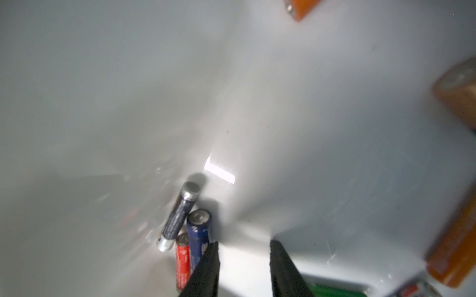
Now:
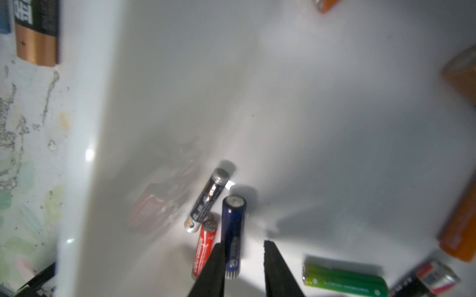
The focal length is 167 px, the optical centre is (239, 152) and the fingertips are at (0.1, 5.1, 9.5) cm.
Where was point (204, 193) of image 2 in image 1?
[174, 210]
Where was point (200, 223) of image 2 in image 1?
[173, 240]
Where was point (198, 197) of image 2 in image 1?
[169, 215]
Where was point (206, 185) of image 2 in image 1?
[175, 202]
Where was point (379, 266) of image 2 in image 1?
[364, 285]
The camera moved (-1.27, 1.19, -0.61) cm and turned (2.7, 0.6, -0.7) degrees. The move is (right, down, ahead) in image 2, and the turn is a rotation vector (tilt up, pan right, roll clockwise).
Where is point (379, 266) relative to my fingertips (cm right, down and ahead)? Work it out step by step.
Match in image 1: (364, 285)
Lens distortion: small
Without the rotation = (364, 285) rotated by (-2.7, -0.6, 0.7) degrees = (365, 299)
Disparity in y = 299 - 266 = 33 px
Pixels from centre = 299 - 152 = 147 px
Depth = (focal length * move down - pixels from centre * move ahead) / disparity = (167 * 1.19 - 147 * (-0.61)) / 33 = (198.73 - (-89.67)) / 33 = 288.4 / 33 = 8.7 cm
Right of the camera ~ 7.3 cm
Down from the camera ~ 5.6 cm
From the fingertips = (right, down, depth) - fingertips = (7.3, 5.6, 8.7) - (0.1, 5.1, 9.5) = (7.2, 0.5, -0.8) cm
If I closed now, would that point be between the fingertips? no
